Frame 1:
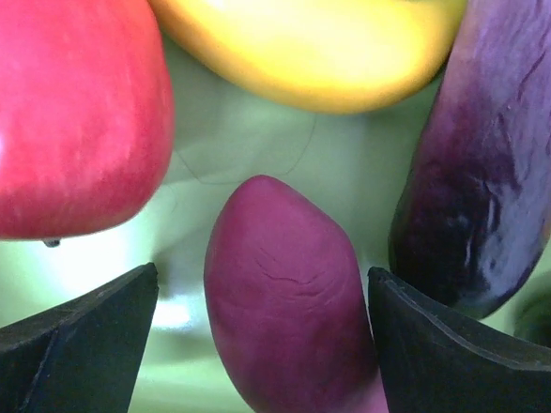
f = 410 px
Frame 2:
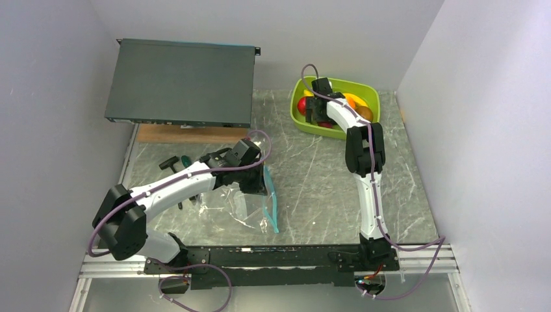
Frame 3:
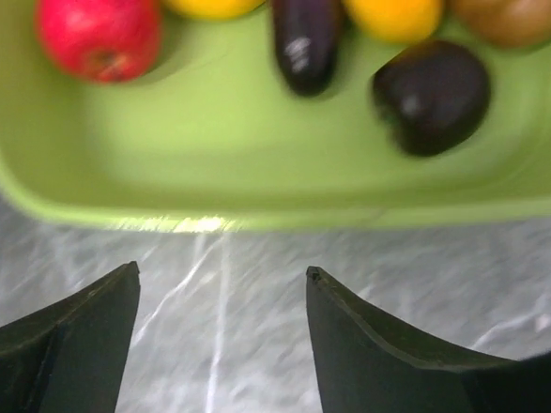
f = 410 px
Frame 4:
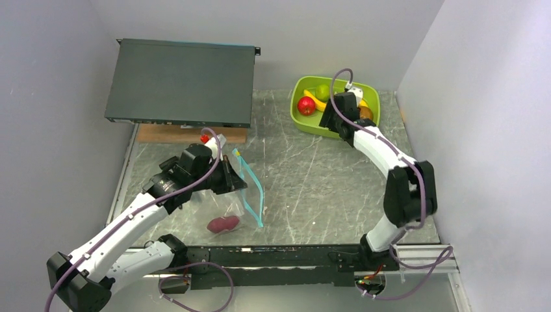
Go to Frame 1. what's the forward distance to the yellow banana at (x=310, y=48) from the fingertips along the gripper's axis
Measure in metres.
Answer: 0.019 meters
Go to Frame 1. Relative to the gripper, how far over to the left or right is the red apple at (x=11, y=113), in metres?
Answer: Left by 0.043 meters
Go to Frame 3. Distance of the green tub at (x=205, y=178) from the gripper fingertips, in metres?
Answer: 0.149 meters
